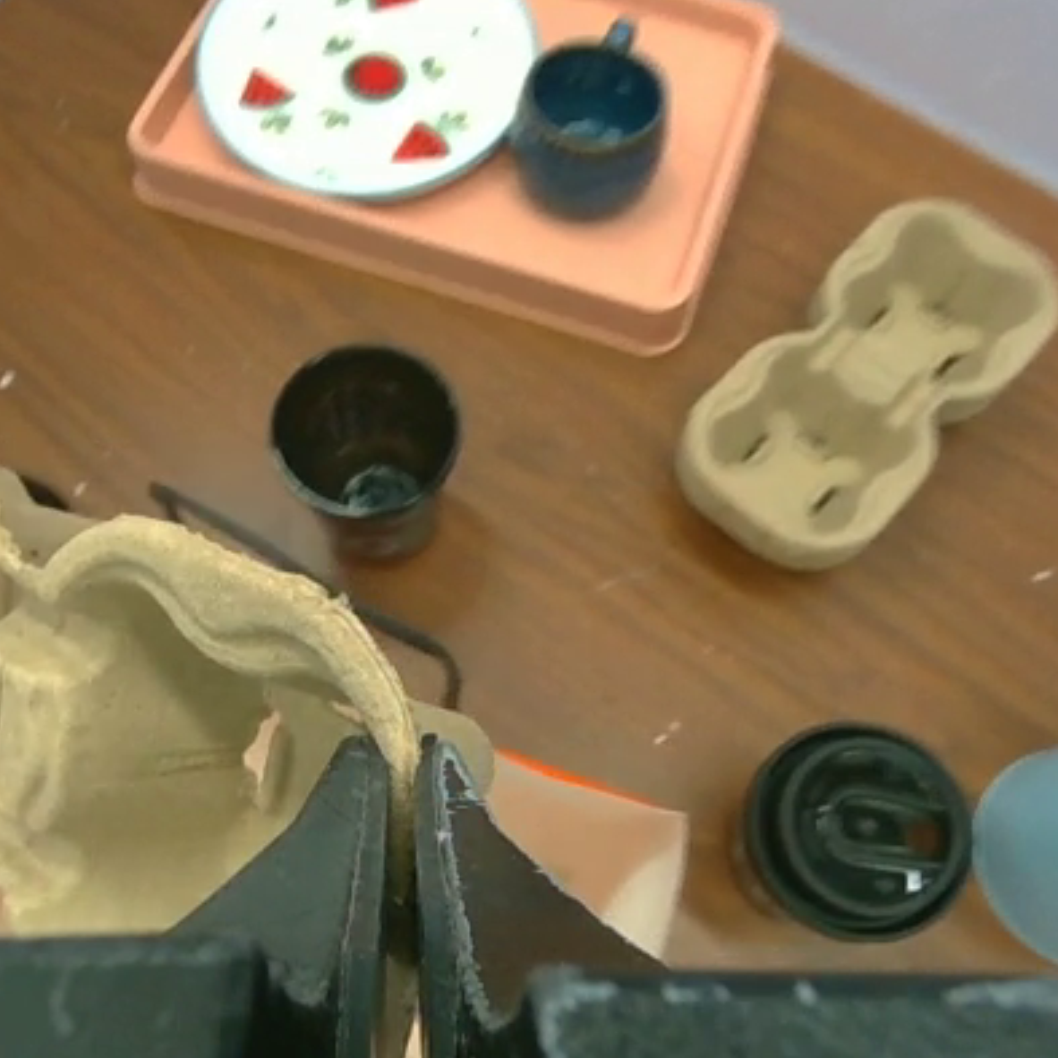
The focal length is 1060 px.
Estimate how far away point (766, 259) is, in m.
0.62
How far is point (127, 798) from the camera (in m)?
0.20
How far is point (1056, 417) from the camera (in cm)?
58.0
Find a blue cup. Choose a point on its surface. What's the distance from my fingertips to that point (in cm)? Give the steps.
Where the fingertips would meet: at (403, 758), depth ≈ 14.9 cm
Blue cup: at (592, 111), depth ≈ 59.7 cm
Forward = object depth − fingertip depth = 59.7 − 14.9 = 44.8 cm
Right of the fingertips ≈ 10.3 cm
Down from the fingertips ≈ -31.4 cm
Straight-line distance = √(forward² + right² + down²) = √(44.8² + 10.3² + (-31.4)²) = 55.7 cm
